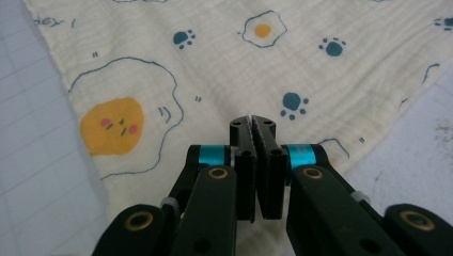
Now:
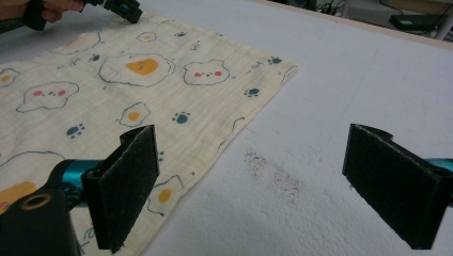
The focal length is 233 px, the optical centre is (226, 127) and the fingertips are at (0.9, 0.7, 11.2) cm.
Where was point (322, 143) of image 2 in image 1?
out of view
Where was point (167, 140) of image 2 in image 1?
[312, 80]
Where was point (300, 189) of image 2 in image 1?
out of view
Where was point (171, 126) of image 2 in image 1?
[318, 58]
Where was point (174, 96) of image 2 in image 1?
[319, 10]
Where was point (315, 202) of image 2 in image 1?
out of view
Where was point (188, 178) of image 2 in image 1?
[355, 146]
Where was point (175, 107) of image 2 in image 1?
[322, 28]
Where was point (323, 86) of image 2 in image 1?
out of view
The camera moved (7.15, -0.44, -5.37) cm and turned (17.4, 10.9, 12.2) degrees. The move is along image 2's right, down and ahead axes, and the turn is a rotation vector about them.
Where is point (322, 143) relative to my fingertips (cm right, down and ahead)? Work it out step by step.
In image 1: out of view, so can't triangulate
Depth: about 19.4 cm
Right of the camera = (x - centre x) * depth / focal length = (322 - 226) * 19.4 / 233 = 8.0 cm
Down from the camera = (y - centre y) * depth / focal length = (143 - 127) * 19.4 / 233 = 1.3 cm
From the fingertips = (right, down, depth) - fingertips = (8.0, 1.3, 19.4) - (0.9, 0.7, 11.2) = (7.1, 0.6, 8.2) cm
Between the fingers? no
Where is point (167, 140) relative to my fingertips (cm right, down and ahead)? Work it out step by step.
In image 1: (312, 80)
Lens distortion: small
Without the rotation = (312, 80) rotated by (-17.4, -10.9, -12.2) degrees = (259, 140)
Parallax in x = 259 - 167 = 92 px
Pixels from centre = 259 - 226 = 33 px
Depth = (focal length * move right - pixels from centre * move ahead) / parallax = (233 * 7.15 - 33 * (-5.37)) / 92 = (1665.95 - (-177.21)) / 92 = 1843.16 / 92 = 20.0 cm
Right of the camera = (x - centre x) * depth / focal length = (167 - 226) * 20.0 / 233 = -5.1 cm
Down from the camera = (y - centre y) * depth / focal length = (140 - 127) * 20.0 / 233 = 1.1 cm
From the fingertips = (right, down, depth) - fingertips = (-5.1, 1.1, 20.0) - (0.9, 0.7, 11.2) = (-6.0, 0.4, 8.8) cm
Between the fingers? no
